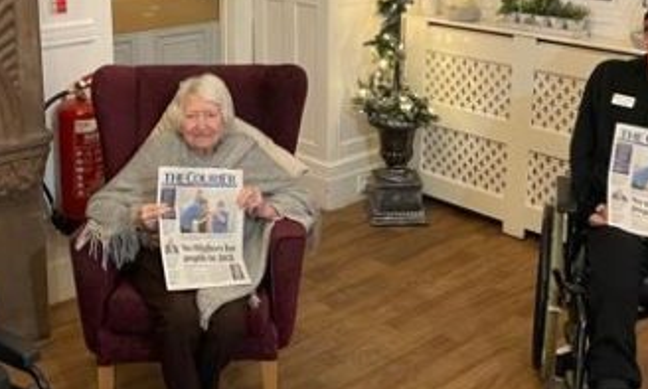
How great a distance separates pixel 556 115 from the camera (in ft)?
13.6

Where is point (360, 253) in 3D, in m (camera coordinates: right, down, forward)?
(0.15, 0.25, 4.26)

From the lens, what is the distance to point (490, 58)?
435cm

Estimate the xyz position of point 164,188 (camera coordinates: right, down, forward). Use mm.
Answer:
(-418, -16, 2673)

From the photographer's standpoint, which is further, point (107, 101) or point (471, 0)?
point (471, 0)

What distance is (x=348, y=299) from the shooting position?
3.83 meters

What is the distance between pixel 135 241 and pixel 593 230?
4.15 ft

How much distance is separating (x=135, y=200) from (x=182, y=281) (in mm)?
277

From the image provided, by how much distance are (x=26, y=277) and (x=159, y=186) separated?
922mm

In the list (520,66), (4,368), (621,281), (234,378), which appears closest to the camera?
(4,368)

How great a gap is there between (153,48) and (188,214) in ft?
6.76

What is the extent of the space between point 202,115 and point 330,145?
199 centimetres

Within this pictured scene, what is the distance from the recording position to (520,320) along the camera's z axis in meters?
3.66

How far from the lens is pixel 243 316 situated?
8.81ft

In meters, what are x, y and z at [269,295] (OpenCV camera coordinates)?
(-0.15, 0.27, 2.77)

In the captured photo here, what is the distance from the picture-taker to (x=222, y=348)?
2663 millimetres

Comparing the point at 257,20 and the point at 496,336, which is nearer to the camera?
the point at 496,336

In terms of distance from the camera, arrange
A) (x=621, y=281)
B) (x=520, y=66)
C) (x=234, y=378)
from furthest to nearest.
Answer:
1. (x=520, y=66)
2. (x=234, y=378)
3. (x=621, y=281)

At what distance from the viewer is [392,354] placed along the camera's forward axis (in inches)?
135

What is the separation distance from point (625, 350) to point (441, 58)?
217cm

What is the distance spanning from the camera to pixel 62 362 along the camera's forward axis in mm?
3336

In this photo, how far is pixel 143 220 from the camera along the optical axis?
2.69 metres

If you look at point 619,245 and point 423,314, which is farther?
point 423,314
